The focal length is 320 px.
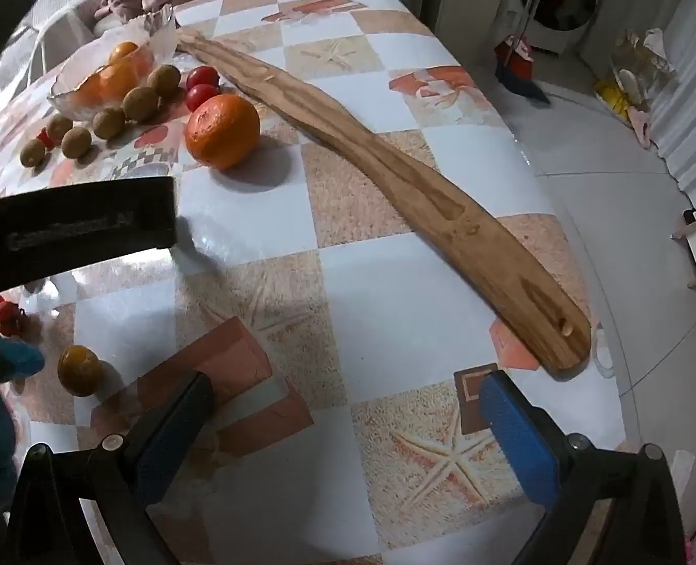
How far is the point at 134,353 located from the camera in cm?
10.3

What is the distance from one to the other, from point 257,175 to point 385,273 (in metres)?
0.076

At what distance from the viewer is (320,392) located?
100mm

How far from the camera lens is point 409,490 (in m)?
0.085

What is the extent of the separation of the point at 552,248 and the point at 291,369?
0.404 feet

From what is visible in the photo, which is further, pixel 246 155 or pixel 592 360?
pixel 246 155

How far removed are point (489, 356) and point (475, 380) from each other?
0.010m

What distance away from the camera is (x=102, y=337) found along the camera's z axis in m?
0.105

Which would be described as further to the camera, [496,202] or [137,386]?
[496,202]

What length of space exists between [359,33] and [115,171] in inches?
8.68

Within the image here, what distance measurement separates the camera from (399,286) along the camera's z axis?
0.116 metres

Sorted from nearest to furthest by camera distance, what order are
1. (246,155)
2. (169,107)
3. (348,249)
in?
(348,249)
(246,155)
(169,107)

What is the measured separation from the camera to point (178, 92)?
180mm

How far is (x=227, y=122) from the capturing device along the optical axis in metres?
0.126

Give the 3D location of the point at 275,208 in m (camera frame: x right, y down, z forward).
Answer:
(-0.031, -0.032, 0.131)

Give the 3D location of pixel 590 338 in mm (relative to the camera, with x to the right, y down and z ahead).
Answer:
(96, 22, 97)

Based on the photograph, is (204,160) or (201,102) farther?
(201,102)

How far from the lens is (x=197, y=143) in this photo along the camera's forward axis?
0.128 metres

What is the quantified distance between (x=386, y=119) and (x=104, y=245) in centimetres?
14.8

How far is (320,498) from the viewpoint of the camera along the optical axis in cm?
8.5

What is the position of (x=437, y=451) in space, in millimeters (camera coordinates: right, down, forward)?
(29, 55, 91)

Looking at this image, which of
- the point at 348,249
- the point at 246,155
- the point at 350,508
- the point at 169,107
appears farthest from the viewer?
the point at 169,107

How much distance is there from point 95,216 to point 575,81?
88.27 inches
